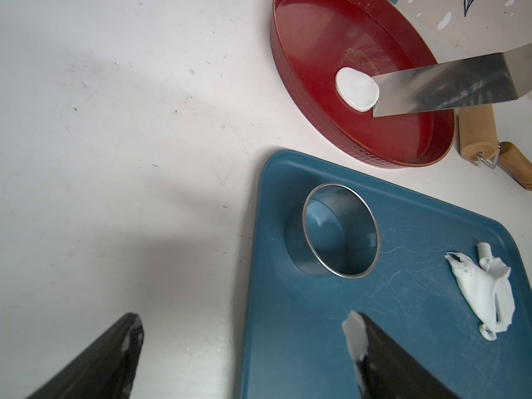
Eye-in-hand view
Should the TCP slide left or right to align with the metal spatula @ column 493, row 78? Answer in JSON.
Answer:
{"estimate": "right"}
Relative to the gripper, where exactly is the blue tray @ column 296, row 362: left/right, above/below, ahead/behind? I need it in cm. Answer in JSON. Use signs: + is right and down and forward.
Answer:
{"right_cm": 3.7, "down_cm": 9.1, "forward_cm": 3.3}
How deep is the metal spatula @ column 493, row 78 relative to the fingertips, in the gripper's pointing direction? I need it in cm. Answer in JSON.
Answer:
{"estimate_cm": 19.4}
